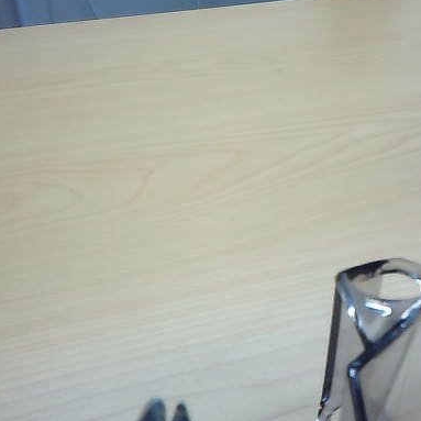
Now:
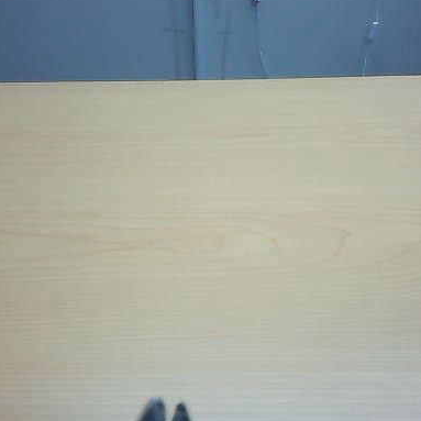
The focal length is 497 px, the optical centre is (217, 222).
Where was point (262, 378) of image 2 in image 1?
[54, 334]
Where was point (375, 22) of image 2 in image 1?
out of view
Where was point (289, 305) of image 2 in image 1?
[87, 253]
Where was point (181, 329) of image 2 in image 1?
out of view
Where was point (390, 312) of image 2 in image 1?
[188, 242]
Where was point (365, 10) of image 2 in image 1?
out of view
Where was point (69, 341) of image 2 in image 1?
out of view
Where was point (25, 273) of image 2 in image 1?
out of view
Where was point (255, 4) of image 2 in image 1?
out of view
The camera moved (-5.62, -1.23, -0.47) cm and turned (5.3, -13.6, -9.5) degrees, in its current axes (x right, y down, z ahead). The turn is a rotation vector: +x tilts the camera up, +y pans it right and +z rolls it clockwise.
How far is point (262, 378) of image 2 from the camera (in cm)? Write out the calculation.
In image 1: (54, 334)
Lens distortion: small
Corrected for the turn = (54, 334) rotated by (-5.3, 13.6, 9.5) degrees = (156, 358)
Parallax in x = 156 - 262 = -106 px
Pixels from centre = 156 - 217 = -61 px
Depth = (focal length * move right - pixels from centre * move ahead) / parallax = (497 * (-5.62) - (-61) * (-0.47)) / (-106) = (-2793.14 - 28.67) / (-106) = -2821.81 / (-106) = 26.6 cm
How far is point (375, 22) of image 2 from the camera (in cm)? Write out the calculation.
In image 1: out of view, so can't triangulate
Depth ≈ 177.3 cm
